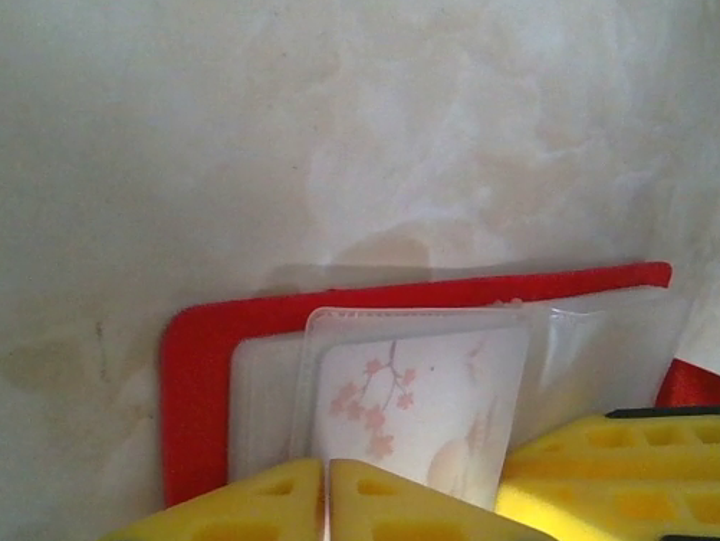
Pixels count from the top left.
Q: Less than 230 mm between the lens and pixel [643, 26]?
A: Yes
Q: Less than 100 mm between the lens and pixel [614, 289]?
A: No
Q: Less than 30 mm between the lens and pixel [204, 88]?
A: No
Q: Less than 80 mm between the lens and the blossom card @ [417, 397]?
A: No
